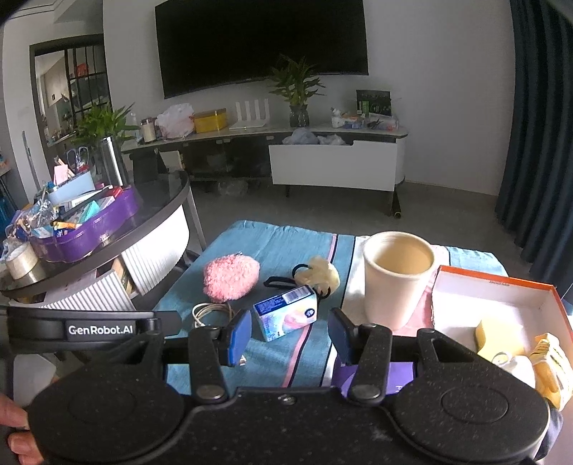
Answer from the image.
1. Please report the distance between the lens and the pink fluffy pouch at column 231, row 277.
Somewhere near 34.8 cm.
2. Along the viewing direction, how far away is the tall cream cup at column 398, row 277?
24.6 cm or so.
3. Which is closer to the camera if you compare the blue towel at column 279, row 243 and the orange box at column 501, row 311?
Pretty sure it's the orange box.
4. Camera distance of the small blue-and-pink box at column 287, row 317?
Somewhere near 30.4 cm.
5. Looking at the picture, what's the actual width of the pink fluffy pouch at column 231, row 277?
Around 7.5 cm across.
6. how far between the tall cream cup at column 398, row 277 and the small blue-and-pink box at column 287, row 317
The distance is about 13.3 cm.
